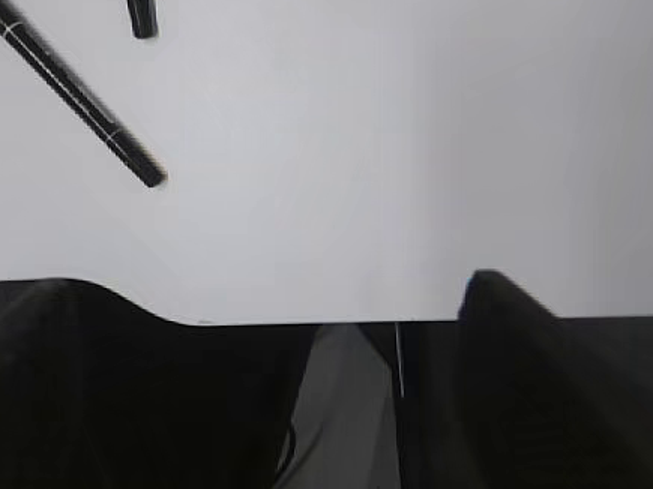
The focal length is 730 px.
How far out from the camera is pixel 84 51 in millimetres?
301

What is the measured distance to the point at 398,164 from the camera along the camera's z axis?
29.5 centimetres

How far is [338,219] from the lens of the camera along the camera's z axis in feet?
0.99

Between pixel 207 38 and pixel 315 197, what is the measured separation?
0.08 m

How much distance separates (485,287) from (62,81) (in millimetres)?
236

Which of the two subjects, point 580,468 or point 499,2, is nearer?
point 580,468

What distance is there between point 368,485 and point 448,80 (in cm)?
58.1

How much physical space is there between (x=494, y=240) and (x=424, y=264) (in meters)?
0.03

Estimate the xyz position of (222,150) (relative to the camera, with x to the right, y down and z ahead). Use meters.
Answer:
(-0.043, -0.039, 0.303)

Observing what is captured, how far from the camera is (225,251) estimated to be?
313mm

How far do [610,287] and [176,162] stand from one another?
7.07 inches

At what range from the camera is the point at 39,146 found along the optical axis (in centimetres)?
31.2

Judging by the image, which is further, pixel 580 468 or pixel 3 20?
pixel 3 20

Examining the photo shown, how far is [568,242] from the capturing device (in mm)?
293

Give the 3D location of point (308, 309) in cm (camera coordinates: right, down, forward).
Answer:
(-0.8, 2.7, 31.4)

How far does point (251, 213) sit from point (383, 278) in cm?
6.1

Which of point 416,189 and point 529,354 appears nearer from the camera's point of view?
point 529,354

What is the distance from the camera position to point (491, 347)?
0.11 metres

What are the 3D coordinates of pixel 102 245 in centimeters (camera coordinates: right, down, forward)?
(-9.8, 0.0, 32.0)

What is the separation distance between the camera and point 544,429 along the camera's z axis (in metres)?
0.10

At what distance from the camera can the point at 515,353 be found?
102 millimetres

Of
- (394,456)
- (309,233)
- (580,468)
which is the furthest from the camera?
(394,456)

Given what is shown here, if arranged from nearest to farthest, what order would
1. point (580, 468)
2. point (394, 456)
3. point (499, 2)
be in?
point (580, 468) < point (499, 2) < point (394, 456)
